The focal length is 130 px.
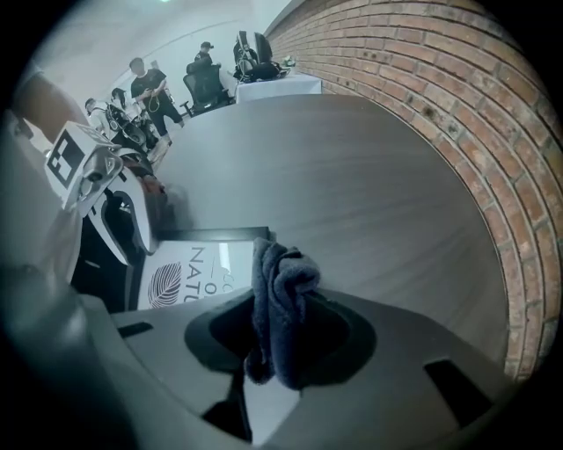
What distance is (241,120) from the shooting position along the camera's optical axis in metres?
0.314

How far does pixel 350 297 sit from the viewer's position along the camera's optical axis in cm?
11.7

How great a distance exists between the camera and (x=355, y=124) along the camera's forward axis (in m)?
0.274

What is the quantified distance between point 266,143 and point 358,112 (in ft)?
1.126

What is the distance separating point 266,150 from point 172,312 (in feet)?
0.975

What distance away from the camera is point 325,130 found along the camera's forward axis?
0.850 ft

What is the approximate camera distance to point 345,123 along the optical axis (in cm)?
27.5

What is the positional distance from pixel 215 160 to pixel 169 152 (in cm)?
20.7

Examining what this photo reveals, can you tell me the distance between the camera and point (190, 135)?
1.035ft

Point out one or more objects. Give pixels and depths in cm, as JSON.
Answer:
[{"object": "cloth", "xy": [280, 290], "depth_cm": 8.4}]

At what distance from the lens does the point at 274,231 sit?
0.160m

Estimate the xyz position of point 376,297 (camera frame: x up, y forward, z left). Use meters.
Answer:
(-0.082, 0.116, -0.107)

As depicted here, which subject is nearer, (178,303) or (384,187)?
(178,303)

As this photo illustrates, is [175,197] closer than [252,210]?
No

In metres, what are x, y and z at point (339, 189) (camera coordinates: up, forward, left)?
(0.049, 0.181, -0.088)

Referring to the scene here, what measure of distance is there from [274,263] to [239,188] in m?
0.140

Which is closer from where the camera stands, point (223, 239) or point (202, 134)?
point (223, 239)

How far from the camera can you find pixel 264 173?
206mm
